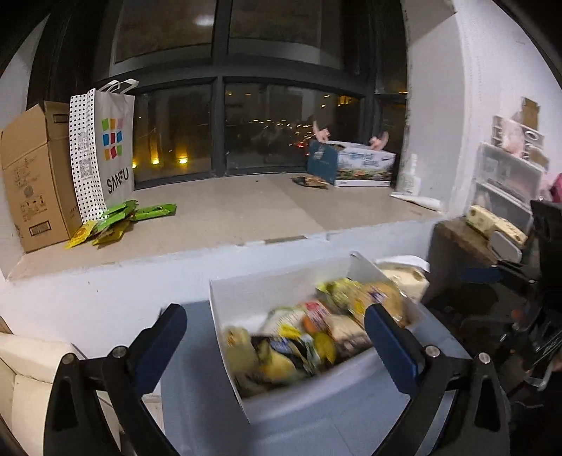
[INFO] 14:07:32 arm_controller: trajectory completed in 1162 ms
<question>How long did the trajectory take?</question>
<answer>The trajectory took 1162 ms.</answer>
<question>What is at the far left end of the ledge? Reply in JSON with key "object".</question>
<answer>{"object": "cardboard box"}</answer>
<question>What distance is the SANFU paper bag near (105,151) from the camera at?</question>
<answer>18.2 inches</answer>
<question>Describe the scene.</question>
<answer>A white open bin full of assorted packaged items sits on a blue-grey surface, with black gripper fingers reaching in from the bottom of the view. Behind it is a wide ledge holding a cardboard box, a paper bag, some snack packets and a printed box. Dark windows with a few warm lights are at the back, and clear storage drawers stand on the right.</answer>
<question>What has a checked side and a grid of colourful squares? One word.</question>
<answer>Bag</answer>
<question>Camera-to-printed carton near (354,165) range?</question>
<answer>29.4 inches</answer>
<question>Verify: pixel (344,199) has smaller depth from the camera than the white open box near (277,291).</question>
<answer>No</answer>
